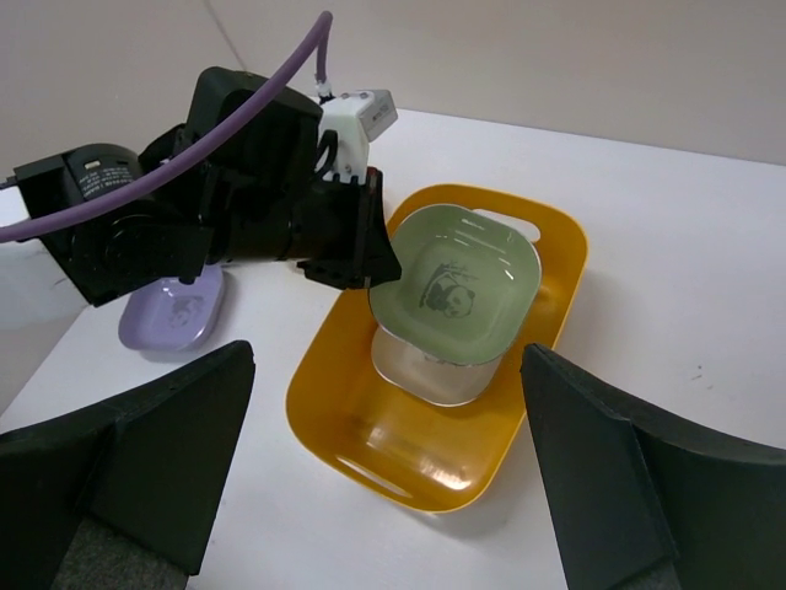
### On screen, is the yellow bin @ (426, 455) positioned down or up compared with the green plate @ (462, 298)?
down

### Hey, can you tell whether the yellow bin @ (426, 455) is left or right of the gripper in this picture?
right

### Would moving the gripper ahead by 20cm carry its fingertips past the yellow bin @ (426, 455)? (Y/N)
Y

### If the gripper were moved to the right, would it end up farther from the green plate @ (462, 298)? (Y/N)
N

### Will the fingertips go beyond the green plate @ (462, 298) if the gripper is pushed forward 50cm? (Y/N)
Y

